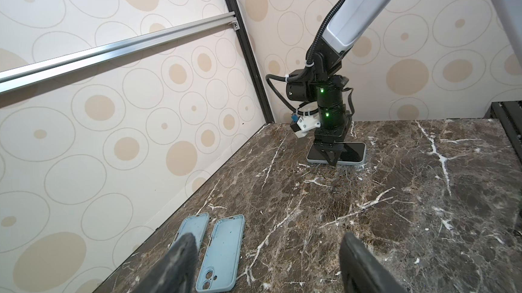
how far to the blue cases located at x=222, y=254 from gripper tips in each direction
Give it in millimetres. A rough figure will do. left: 88 millimeters, down: 309 millimeters, forward: 198 millimeters
